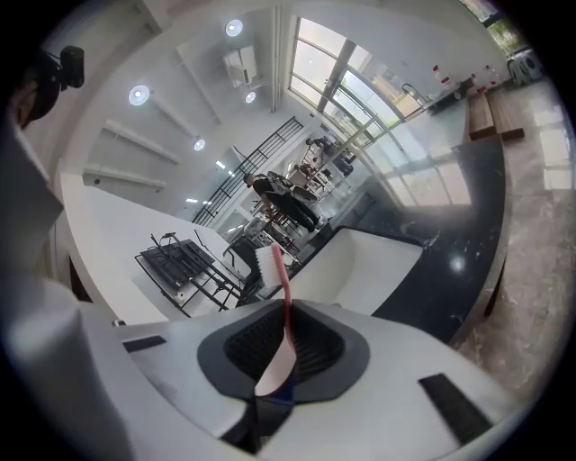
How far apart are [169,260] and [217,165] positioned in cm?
497.1

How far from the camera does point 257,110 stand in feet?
14.75

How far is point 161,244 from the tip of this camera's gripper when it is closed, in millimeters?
2214

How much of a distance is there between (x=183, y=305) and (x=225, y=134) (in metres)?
5.88

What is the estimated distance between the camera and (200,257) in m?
1.84

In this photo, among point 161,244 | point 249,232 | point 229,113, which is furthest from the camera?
point 229,113

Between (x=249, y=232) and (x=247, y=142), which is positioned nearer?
(x=249, y=232)

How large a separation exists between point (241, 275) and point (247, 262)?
1.086 feet

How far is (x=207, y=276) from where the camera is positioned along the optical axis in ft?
6.04

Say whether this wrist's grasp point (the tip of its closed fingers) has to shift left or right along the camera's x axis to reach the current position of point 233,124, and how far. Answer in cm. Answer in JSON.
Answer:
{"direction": "left", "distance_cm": 218.2}

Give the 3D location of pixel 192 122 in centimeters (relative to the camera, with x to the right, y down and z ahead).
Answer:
(-324.7, -361.0, 332.1)

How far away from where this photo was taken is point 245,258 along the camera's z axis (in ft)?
8.52

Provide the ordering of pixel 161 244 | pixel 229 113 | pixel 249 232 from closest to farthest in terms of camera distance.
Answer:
pixel 161 244 < pixel 249 232 < pixel 229 113

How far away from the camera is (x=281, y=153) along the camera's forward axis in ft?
15.61

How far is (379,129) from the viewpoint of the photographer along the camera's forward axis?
9.600ft

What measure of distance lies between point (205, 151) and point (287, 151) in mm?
3239

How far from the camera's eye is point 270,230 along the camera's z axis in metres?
2.53

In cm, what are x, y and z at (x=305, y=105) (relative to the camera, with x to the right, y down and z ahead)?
(63.0, -440.5, 383.5)

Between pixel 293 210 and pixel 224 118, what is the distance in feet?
17.08

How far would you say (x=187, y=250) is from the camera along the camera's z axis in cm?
173.4

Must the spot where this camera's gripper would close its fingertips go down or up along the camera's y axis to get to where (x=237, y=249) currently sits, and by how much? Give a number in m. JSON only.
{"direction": "down", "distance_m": 0.359}

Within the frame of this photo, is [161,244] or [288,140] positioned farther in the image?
[288,140]

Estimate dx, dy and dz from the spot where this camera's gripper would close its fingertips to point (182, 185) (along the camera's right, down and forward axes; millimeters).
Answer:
(-4227, -1825, 4392)

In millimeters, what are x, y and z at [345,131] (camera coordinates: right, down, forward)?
(2003, -3437, 3935)

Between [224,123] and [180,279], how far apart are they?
5.89 metres

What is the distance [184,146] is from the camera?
3.79 metres

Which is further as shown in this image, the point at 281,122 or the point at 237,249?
the point at 281,122
